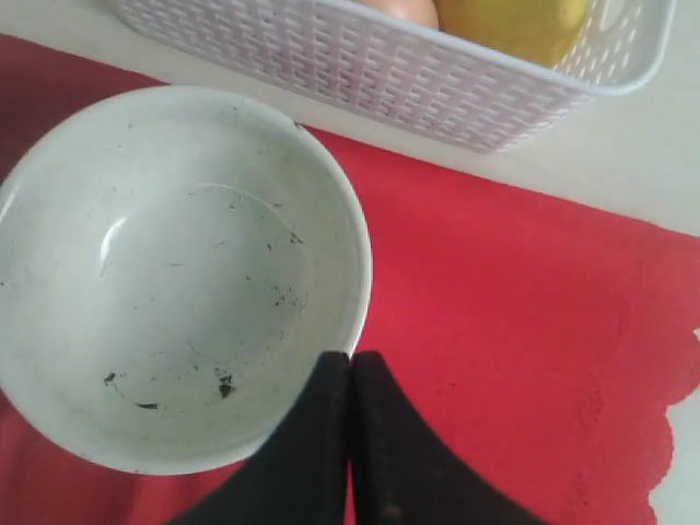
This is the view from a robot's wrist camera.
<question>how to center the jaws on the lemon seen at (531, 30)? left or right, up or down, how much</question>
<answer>Slide 0.068m to the right and 0.076m up.</answer>
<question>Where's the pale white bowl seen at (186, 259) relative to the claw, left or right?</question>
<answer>left</answer>
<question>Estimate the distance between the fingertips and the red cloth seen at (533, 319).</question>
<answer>The red cloth seen at (533, 319) is 0.134m away.</answer>
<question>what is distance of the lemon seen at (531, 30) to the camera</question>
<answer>0.202m, roughly.</answer>
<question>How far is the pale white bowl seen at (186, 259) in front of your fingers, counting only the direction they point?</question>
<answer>Roughly 0.106m.</answer>
